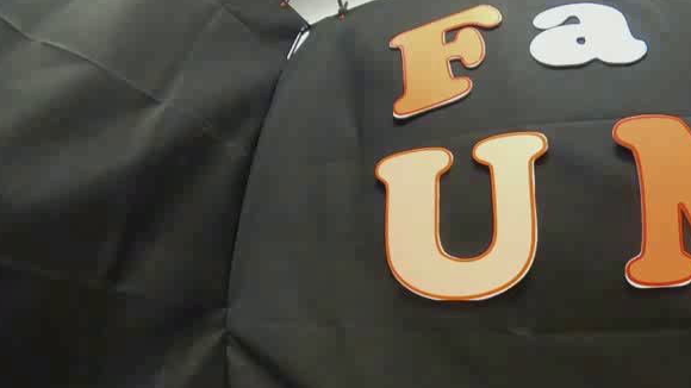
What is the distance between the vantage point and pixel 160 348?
59.2cm

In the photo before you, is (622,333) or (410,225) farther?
(410,225)

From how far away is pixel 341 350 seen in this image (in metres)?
0.67

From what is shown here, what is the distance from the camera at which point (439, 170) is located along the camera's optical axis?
68.7 cm

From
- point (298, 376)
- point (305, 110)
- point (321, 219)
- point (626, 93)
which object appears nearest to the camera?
point (626, 93)

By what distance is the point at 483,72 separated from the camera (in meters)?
0.72

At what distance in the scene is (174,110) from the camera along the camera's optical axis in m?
0.71

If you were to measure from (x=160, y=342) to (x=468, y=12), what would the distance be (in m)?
1.01

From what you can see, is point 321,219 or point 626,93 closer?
point 626,93

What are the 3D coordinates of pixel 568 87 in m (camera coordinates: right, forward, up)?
(0.392, 0.600, 0.246)

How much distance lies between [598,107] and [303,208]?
62.5cm

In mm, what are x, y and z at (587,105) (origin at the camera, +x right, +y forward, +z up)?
(412, 567, 202)

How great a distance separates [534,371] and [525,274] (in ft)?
0.61

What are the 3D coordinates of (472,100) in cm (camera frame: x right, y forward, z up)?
(23.7, 70.6, 21.7)

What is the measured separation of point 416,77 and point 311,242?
1.495 ft

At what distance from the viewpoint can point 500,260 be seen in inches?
22.41

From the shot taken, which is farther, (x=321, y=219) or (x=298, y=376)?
(x=321, y=219)

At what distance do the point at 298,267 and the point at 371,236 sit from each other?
6.59 inches

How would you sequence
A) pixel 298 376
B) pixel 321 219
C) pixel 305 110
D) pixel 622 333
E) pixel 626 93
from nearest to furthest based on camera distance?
pixel 622 333
pixel 626 93
pixel 298 376
pixel 321 219
pixel 305 110

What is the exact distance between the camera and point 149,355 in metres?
0.57

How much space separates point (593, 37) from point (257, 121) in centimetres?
78.3

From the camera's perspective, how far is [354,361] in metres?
0.65

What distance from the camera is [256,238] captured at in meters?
0.82
